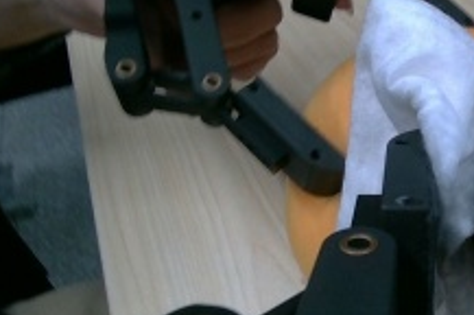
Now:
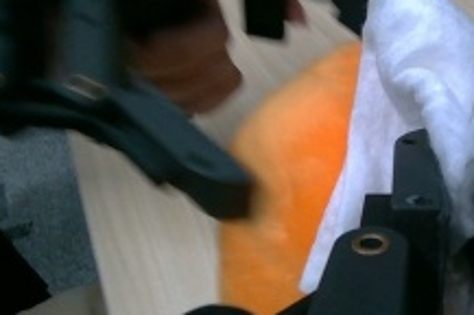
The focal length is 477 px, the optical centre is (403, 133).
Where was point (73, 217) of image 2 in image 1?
[78, 201]
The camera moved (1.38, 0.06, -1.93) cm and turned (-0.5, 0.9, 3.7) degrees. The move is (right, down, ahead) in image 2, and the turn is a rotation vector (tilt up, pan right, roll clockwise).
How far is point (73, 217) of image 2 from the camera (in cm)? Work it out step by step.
Same point in image 1: (78, 201)
Lens distortion: small
With the camera's turn undone = (78, 201) rotated by (0.5, -0.9, -3.7) degrees = (72, 219)
Disparity in y = 219 - 217 = 2 px, too small to triangulate
Depth by eye ~ 116.2 cm
